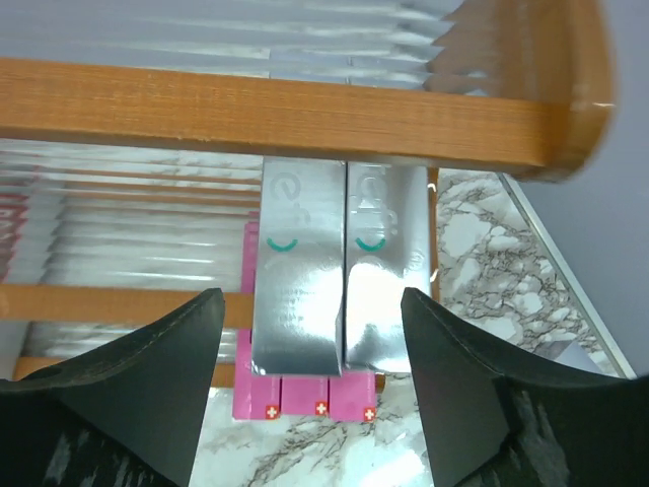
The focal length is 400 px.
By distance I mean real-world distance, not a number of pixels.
(1) The spot at pixel x=347, y=293 from the spot at pixel x=118, y=133, distance?
Solution: I get 123 mm.
(2) Verify: the spot at pixel x=464, y=51 has smaller depth from the camera than the spot at pixel x=91, y=435.
Solution: No
(3) Guess how far the spot at pixel x=455, y=412 is from the lens.
Solution: Maybe 90 mm.
(4) Less than 400 mm between the lens and the spot at pixel x=347, y=293?
Solution: Yes
(5) From this vantage point, how far off is the spot at pixel x=509, y=192?
Solution: Looks like 450 mm.
